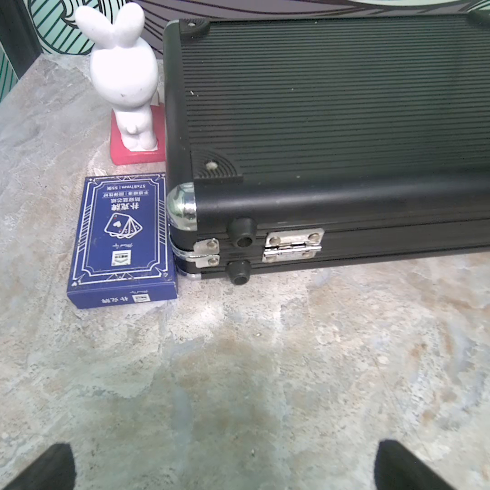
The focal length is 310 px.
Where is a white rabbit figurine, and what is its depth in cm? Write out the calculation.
Location: (126, 79)
Edge pixels: (93, 85), (157, 68)
Apparent size = sqrt((157 - 93)^2 + (85 - 68)^2) = 66 px
Actual size ≈ 4.3 cm
Distance = focal length * actual size / apparent size = 310 * 4.3 / 66 = 20.2 cm
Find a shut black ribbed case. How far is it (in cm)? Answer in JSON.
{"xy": [405, 118], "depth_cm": 18.2}
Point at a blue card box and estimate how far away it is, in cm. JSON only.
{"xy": [120, 240], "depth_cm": 19.4}
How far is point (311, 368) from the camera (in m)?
0.17
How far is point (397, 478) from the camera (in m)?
0.08
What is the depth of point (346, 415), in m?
0.16
